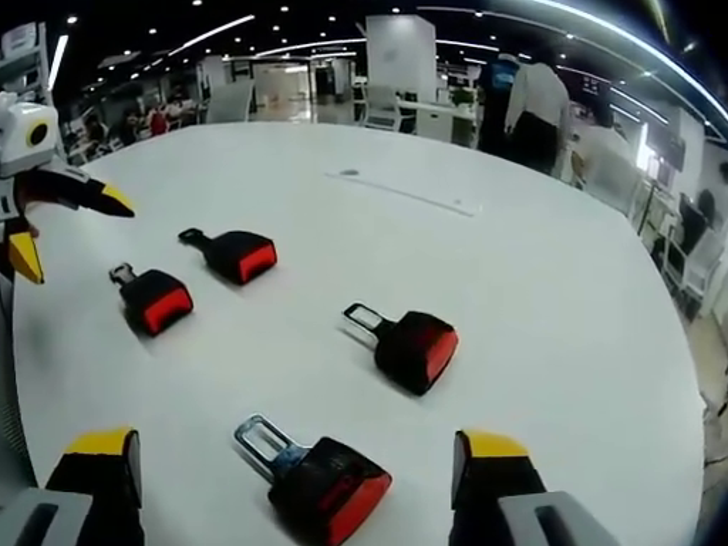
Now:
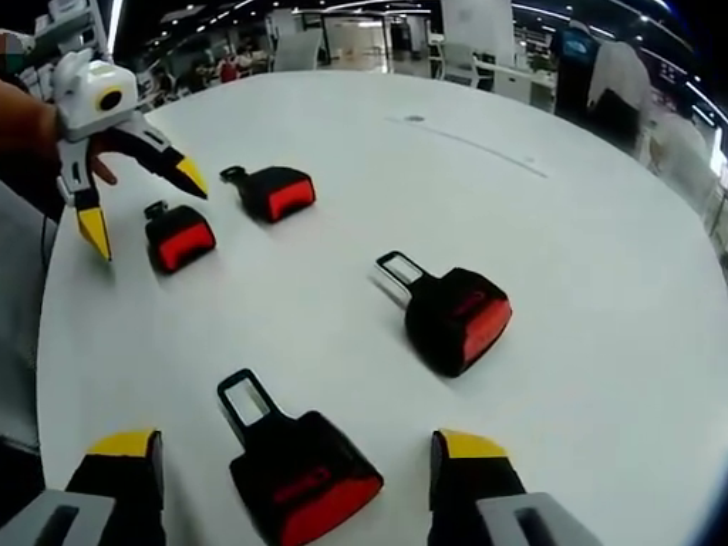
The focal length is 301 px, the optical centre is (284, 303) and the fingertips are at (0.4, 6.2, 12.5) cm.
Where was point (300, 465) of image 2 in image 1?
[331, 476]
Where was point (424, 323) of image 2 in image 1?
[394, 356]
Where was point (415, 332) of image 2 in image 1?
[385, 365]
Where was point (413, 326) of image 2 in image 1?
[382, 361]
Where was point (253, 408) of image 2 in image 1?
[269, 447]
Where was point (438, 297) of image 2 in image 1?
[399, 337]
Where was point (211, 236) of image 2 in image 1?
[188, 300]
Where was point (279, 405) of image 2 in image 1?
[293, 440]
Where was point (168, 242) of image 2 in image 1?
[151, 307]
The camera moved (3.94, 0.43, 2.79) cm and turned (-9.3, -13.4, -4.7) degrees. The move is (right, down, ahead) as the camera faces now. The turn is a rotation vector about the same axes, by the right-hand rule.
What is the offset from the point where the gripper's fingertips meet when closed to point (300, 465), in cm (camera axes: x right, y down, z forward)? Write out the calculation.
Match in image 1: (331, 476)
Lens distortion: large, but it has little effect on this depth
Without the rotation = (331, 476) rotated by (9.3, 13.4, 4.7) degrees = (388, 430)
Disparity in x = 388 - 300 = 88 px
Pixels from centre = 388 - 284 = 104 px
Depth = (focal length * move right - pixels from centre * move ahead) / disparity = (301 * 3.94 - 104 * 2.79) / 88 = (1185.94 - 290.16) / 88 = 895.78 / 88 = 10.2 cm
Right of the camera ~ 0.6 cm
Down from the camera ~ 6.2 cm
Offset = (right, down, depth) - fingertips = (0.6, 6.2, 10.2) - (0.4, 6.2, 12.5) = (0.2, 0.0, -2.3) cm
Between the fingers? yes
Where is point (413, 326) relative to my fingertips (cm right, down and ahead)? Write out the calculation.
Match in image 1: (382, 361)
Lens distortion: small
Without the rotation = (382, 361) rotated by (9.3, 13.4, 4.7) degrees = (461, 326)
Disparity in x = 461 - 413 = 48 px
Pixels from centre = 461 - 284 = 177 px
Depth = (focal length * move right - pixels from centre * move ahead) / disparity = (301 * 3.94 - 177 * 2.79) / 48 = (1185.94 - 493.83) / 48 = 692.11 / 48 = 14.4 cm
Right of the camera ~ 6.7 cm
Down from the camera ~ 1.2 cm
Offset = (right, down, depth) - fingertips = (6.7, 1.2, 14.4) - (0.4, 6.2, 12.5) = (6.3, -5.0, 1.9) cm
Between the fingers? no
